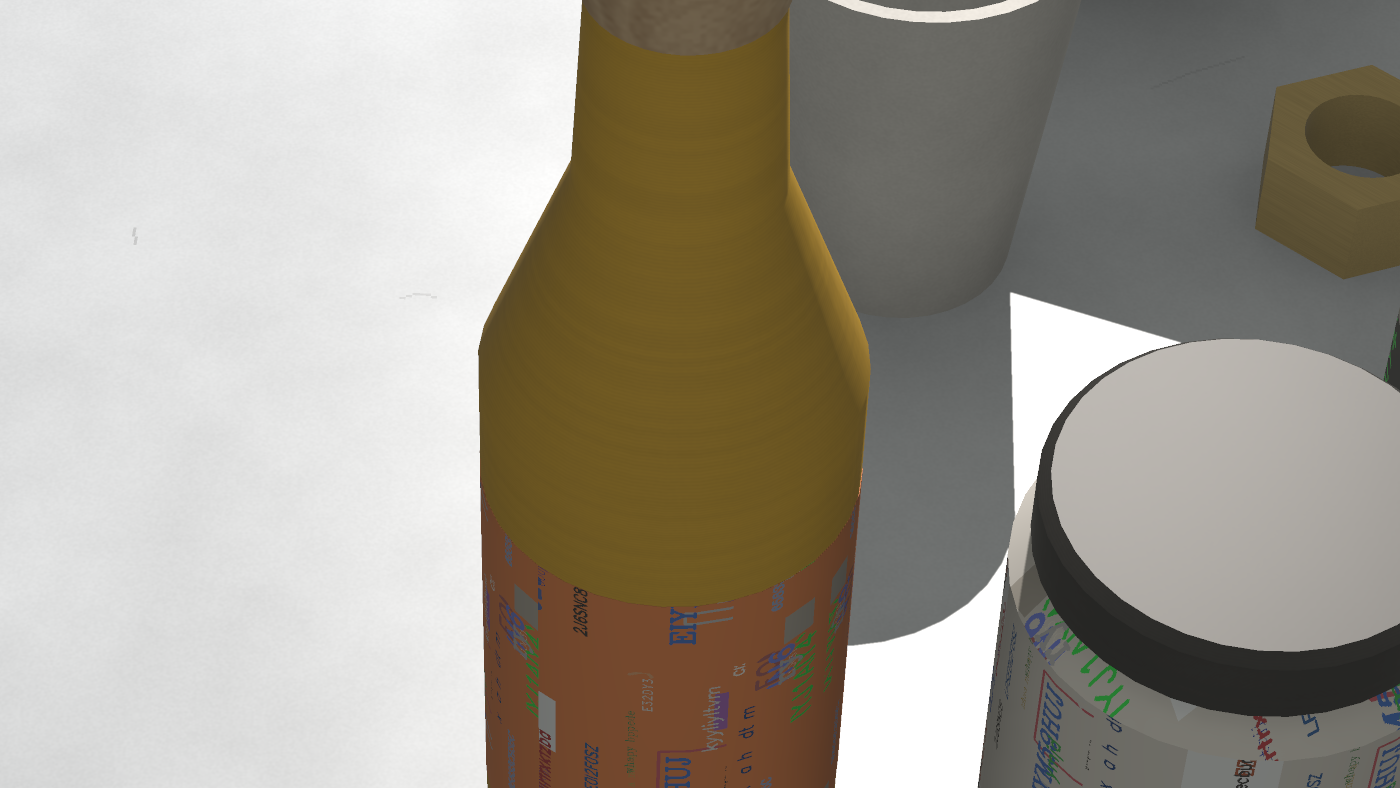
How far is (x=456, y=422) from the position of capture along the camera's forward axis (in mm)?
775

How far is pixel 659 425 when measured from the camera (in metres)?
0.572

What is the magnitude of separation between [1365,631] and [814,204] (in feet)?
0.736

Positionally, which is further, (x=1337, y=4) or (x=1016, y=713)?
(x=1337, y=4)

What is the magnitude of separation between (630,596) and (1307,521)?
10.3 centimetres

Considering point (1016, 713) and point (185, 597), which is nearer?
point (1016, 713)

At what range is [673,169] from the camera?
1.799 feet

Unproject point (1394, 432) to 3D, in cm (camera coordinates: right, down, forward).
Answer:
(10.8, 0.6, 60.9)

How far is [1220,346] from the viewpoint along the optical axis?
621mm

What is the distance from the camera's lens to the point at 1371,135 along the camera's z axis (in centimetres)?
82.5

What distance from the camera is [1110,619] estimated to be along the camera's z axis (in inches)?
23.07

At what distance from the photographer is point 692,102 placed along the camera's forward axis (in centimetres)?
54.0

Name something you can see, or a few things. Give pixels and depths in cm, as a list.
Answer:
- nut [1326, 196]: 79.8 cm

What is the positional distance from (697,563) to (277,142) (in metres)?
0.268

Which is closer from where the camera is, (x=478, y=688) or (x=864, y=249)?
(x=478, y=688)

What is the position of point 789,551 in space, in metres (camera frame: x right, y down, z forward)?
(0.014, 0.024, 0.595)

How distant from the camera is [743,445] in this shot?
1.889ft

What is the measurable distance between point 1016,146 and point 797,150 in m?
0.043
